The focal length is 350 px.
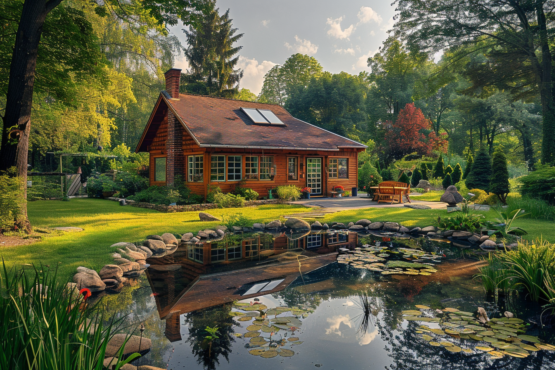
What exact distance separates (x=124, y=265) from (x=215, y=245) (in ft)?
8.76

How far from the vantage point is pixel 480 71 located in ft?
57.2

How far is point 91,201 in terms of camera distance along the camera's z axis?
16859 mm

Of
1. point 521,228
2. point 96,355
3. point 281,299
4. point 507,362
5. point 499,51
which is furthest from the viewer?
point 499,51

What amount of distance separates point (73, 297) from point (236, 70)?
101ft

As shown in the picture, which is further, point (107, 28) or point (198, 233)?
point (107, 28)

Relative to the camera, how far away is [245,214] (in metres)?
12.4

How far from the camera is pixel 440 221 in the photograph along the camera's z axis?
33.2 ft

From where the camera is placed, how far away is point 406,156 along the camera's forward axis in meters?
27.1

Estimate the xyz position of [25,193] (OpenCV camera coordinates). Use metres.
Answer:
(-5.80, 0.20, 7.97)

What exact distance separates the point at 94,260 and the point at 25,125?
4281 mm

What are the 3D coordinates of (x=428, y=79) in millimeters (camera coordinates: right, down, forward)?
(8318, -5815, 19094)

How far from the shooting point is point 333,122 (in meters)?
36.6

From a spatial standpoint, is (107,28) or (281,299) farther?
(107,28)

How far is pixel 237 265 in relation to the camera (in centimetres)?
677

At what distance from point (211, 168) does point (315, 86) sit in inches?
931

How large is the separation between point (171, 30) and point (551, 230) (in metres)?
27.0

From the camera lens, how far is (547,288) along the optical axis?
4.45 m

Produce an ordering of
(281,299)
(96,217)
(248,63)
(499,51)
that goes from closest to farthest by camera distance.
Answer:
1. (281,299)
2. (96,217)
3. (499,51)
4. (248,63)

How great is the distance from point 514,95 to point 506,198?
7.98m

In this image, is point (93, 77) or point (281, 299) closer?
point (281, 299)

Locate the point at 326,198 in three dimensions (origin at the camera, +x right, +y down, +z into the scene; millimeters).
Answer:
(2569, 711, 18344)

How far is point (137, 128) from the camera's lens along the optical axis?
1344 inches
